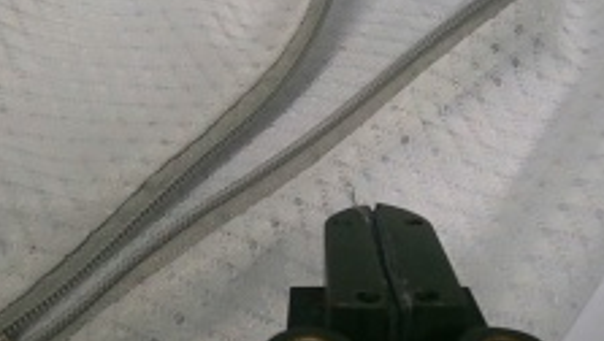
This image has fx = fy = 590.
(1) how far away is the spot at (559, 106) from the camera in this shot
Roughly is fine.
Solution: It's 14 cm away.
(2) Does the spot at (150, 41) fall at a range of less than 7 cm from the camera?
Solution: No
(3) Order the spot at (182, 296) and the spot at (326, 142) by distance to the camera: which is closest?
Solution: It's the spot at (182, 296).
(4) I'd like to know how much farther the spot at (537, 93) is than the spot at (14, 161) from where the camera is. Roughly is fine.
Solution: By about 3 cm.
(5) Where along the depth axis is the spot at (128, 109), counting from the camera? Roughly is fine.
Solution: About 14 cm from the camera.
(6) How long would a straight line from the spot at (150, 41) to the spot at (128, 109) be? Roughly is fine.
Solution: My estimate is 3 cm.
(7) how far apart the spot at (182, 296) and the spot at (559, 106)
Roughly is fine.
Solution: Around 10 cm.
